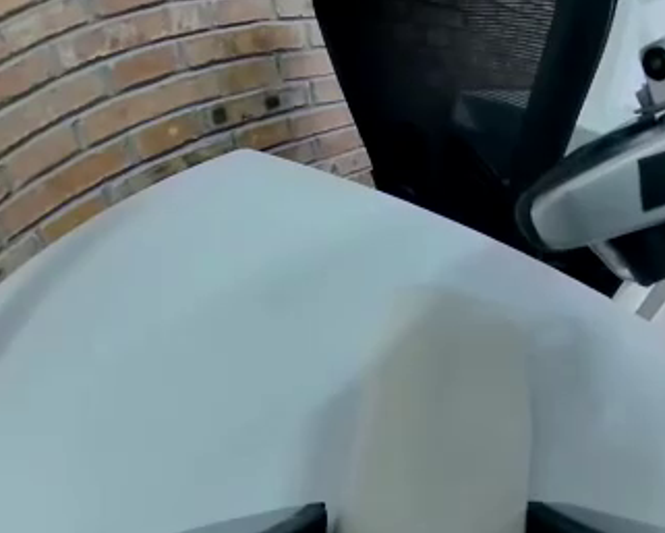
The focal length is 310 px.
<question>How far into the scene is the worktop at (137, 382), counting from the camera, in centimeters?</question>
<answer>Approximately 16.0cm.</answer>
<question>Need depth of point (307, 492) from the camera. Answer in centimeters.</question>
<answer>About 9.8cm.</answer>
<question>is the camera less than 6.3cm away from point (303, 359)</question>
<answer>no</answer>
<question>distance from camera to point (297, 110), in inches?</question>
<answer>Maybe 26.4in.</answer>
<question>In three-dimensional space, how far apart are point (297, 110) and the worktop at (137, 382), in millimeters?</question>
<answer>Close to 636mm.</answer>
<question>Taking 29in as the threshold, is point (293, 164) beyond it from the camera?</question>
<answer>no</answer>
